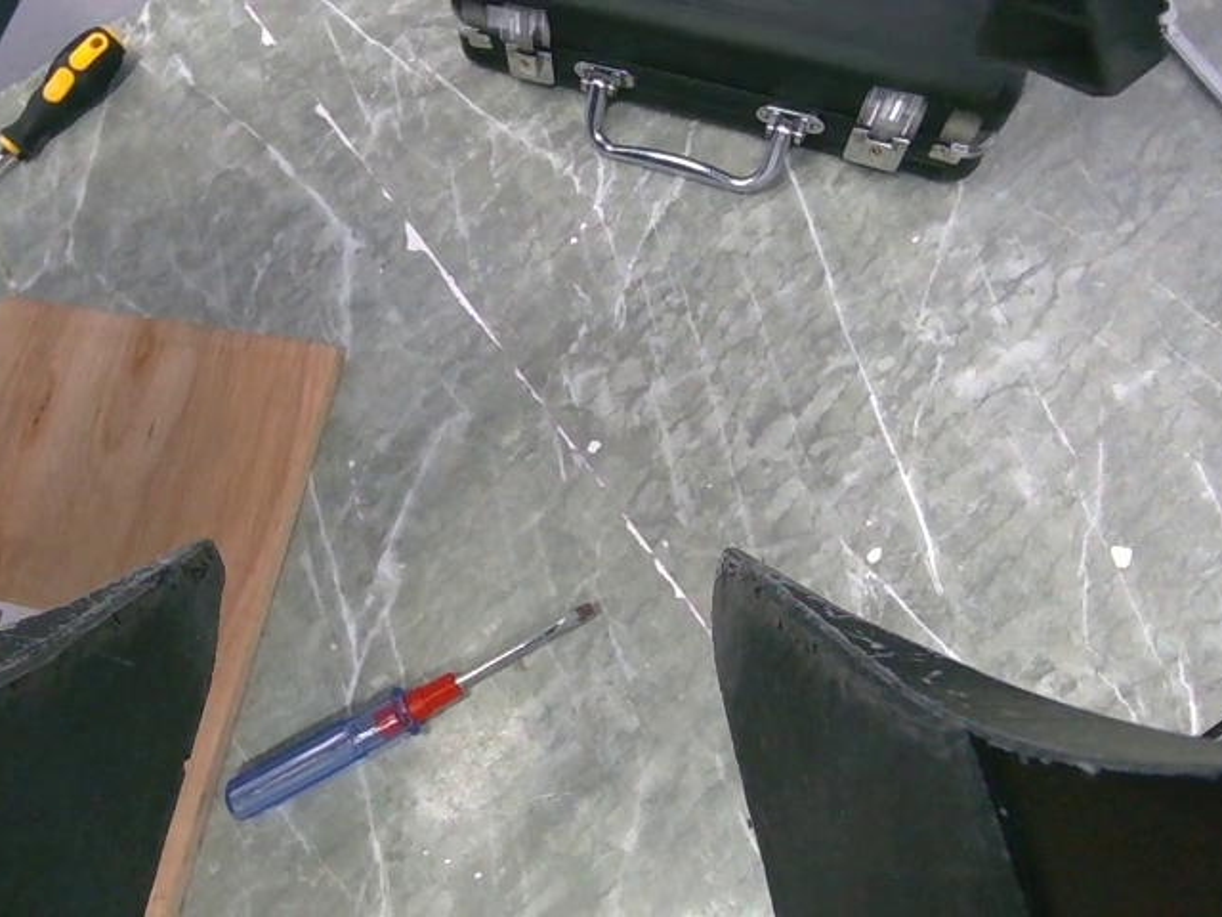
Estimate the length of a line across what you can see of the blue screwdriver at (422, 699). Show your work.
Actual span ≈ 19.3 cm
Opposite edges: (226, 801), (596, 610)
Span in the image = √((596 − 226)² + (801 − 610)²) = 416 px
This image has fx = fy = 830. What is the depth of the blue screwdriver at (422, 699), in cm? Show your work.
Depth = focal length × actual span ÷ span in the image = 830 × 19.3 ÷ 416 = 38.5 cm
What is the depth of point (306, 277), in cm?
47.9
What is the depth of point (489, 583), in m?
0.409
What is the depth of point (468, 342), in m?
0.451
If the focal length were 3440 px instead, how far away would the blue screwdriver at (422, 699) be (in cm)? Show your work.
Depth = focal length × actual span ÷ span in the image = 3440 × 19.3 ÷ 416 = 159.6 cm
